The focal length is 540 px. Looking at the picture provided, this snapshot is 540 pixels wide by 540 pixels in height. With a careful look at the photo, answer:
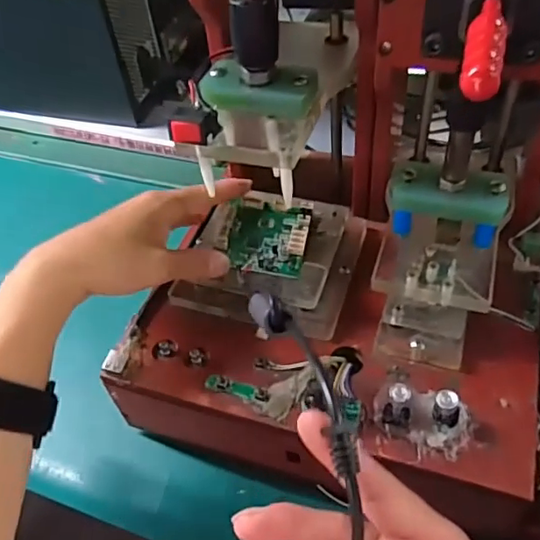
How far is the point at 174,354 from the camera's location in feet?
1.116

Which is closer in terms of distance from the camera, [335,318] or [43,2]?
[335,318]

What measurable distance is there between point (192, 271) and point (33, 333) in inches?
3.76

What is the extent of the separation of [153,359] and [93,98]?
0.471 meters

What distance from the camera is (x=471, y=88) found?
0.606 ft

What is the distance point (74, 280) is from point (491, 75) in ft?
0.685

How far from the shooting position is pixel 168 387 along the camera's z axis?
0.324 m

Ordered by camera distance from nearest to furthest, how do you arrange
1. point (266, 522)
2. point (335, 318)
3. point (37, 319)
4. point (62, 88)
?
point (266, 522) → point (37, 319) → point (335, 318) → point (62, 88)

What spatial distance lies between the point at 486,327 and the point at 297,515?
0.598 ft

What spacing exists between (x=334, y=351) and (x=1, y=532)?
197 mm

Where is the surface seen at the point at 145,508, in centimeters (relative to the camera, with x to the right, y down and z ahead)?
(-8.2, 15.6, 35.3)

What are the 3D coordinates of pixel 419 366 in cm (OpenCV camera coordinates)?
(8.7, 5.7, 31.6)

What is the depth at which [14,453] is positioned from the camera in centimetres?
25.8

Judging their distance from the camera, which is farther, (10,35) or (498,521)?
(10,35)

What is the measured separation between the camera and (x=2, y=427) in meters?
0.255

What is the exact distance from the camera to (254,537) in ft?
0.638

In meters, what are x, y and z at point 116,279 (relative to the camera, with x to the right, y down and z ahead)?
(-0.083, 0.005, 0.290)

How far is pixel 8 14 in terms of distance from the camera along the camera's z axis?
604 millimetres

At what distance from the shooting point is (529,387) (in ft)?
0.991

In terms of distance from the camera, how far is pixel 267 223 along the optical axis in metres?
0.361

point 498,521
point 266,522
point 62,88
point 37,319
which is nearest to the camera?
point 266,522

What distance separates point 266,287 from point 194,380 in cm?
7.2

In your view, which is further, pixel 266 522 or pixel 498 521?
pixel 498 521
